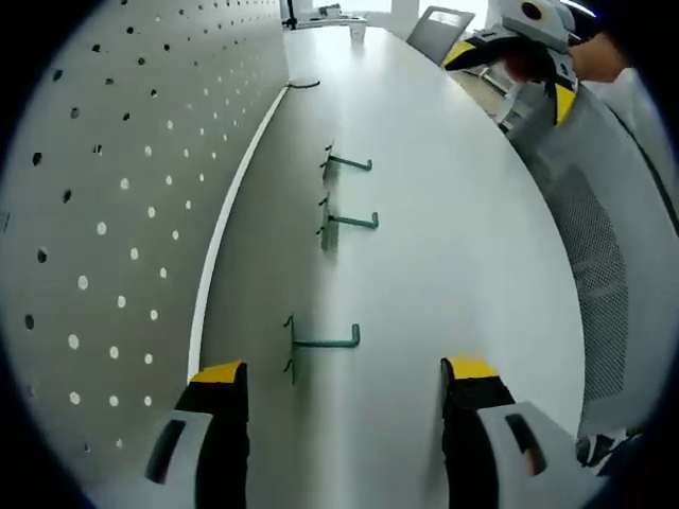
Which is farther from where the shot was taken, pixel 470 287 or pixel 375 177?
pixel 375 177

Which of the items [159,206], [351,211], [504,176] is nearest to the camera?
[159,206]

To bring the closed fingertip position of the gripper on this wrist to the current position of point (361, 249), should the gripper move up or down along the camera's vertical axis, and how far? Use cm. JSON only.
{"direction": "up", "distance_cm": 5.7}

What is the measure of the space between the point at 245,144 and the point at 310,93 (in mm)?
174

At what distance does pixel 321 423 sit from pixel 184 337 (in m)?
0.11

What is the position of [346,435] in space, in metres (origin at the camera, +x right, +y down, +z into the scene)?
(0.003, 0.109, 0.108)

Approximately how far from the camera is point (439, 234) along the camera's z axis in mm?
166

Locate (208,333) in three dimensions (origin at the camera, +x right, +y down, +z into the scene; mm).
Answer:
(-97, 54, 135)

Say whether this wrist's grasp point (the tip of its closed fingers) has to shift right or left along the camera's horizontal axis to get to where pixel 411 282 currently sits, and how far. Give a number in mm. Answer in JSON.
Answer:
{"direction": "right", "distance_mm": 50}

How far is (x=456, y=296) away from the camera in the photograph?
0.474 ft

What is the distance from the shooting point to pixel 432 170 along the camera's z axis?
7.82 inches

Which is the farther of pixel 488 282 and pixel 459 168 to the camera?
pixel 459 168

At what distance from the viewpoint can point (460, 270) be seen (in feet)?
0.50

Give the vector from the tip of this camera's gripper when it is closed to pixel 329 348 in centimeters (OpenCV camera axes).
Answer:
(-0.6, 0.5, 0.8)

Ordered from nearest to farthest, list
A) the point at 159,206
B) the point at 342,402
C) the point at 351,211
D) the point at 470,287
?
the point at 159,206 → the point at 342,402 → the point at 470,287 → the point at 351,211

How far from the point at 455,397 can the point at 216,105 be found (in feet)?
0.78

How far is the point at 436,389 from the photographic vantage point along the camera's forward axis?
0.12 meters

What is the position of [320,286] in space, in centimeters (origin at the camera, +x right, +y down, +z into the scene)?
(-1.4, 1.8, 15.0)

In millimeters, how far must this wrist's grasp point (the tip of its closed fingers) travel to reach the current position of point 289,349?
33

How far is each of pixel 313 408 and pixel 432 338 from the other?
0.290 feet

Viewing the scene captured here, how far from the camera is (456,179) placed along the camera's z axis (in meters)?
0.19

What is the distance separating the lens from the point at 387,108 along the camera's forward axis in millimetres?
255

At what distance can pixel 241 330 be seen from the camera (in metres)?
0.14

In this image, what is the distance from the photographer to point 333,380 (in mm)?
124

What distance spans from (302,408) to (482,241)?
0.19m

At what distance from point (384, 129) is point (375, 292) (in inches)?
7.63

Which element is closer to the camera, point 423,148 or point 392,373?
point 392,373
